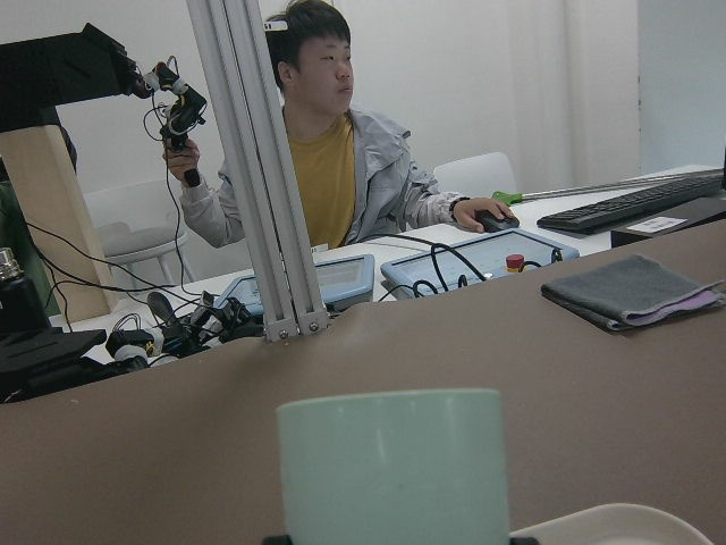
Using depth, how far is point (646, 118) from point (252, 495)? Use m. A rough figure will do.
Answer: 2.15m.
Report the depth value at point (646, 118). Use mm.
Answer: 2008mm.
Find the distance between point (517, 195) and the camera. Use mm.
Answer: 1415mm.
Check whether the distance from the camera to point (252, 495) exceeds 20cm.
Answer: Yes.
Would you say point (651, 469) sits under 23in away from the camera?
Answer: Yes.
